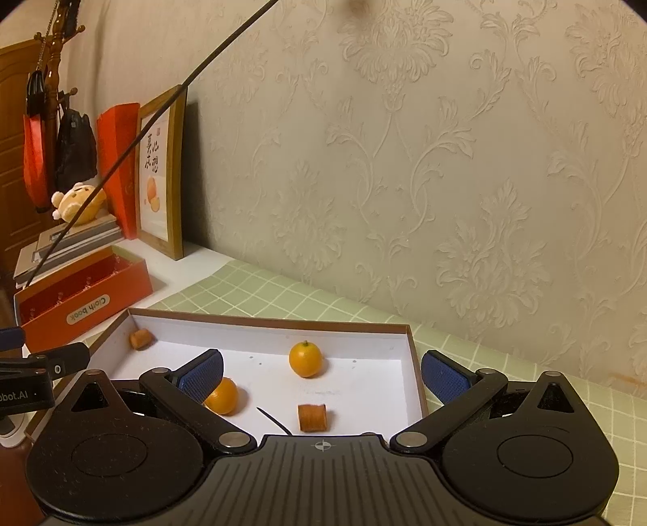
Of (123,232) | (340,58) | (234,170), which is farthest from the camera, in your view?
(123,232)

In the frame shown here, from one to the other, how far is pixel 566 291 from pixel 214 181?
1.920ft

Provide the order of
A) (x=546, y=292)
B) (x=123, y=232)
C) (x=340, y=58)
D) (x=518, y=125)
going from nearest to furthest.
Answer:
(x=518, y=125), (x=546, y=292), (x=340, y=58), (x=123, y=232)

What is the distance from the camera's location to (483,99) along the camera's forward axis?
0.232 meters

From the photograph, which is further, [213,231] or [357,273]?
[213,231]

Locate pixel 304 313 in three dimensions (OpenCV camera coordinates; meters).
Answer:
(-0.022, 0.044, 0.383)

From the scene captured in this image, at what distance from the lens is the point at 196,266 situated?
529 mm

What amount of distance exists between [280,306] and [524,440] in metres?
0.365

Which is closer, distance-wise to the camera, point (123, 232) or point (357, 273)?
point (357, 273)

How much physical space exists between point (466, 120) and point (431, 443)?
0.999 ft

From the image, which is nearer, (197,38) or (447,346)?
(447,346)

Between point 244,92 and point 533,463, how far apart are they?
0.523 metres

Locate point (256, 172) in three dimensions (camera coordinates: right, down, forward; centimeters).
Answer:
(-10.4, -17.0, 45.8)

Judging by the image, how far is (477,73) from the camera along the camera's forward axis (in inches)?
8.71

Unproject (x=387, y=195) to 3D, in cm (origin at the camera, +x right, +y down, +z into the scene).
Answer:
(7.8, -9.9, 34.5)

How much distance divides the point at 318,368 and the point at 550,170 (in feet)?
0.989

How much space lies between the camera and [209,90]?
0.451 m

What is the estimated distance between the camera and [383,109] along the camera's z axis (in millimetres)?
301

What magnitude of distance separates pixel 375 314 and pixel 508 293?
0.549 feet

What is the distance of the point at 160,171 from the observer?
0.534m

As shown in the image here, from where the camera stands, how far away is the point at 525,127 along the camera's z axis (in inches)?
8.56

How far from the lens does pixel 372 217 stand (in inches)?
14.52

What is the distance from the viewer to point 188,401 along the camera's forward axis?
0.235 ft
